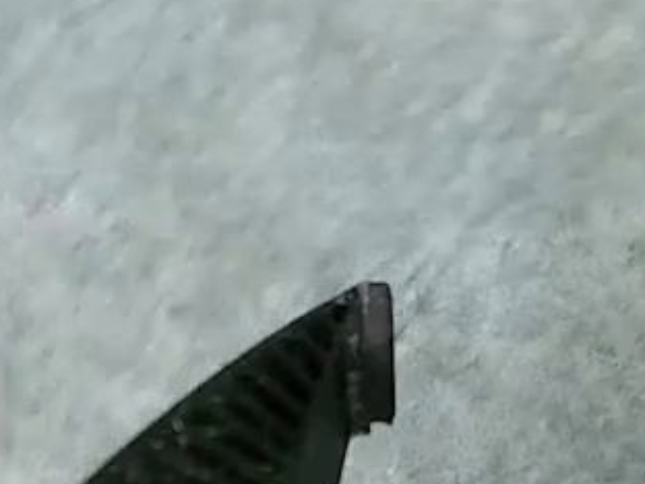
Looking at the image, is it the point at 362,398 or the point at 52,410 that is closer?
the point at 362,398

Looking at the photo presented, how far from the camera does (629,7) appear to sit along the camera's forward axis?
20.6 cm

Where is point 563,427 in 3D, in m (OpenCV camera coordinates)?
(0.053, 0.041, 0.207)

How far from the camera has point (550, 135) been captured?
20.8 cm

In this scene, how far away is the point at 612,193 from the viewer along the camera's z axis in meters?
0.207

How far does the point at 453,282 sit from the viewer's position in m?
0.209

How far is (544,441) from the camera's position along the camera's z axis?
0.681 feet

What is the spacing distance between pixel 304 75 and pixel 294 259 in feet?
0.136

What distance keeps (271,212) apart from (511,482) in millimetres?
80

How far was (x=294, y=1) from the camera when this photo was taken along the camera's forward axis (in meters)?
0.212

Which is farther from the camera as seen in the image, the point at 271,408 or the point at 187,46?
the point at 187,46

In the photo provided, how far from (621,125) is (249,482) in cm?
14.2

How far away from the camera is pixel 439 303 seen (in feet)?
0.688

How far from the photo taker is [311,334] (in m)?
0.122

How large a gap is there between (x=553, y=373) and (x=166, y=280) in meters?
0.088

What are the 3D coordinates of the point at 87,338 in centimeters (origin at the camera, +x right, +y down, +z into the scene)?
(-5.1, 2.1, 21.6)

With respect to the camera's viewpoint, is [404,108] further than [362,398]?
Yes

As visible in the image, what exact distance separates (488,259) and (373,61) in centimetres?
5.2

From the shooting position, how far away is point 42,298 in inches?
8.53

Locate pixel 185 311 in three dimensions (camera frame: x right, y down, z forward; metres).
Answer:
(-0.030, 0.015, 0.214)

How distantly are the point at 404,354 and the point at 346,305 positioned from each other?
0.087m
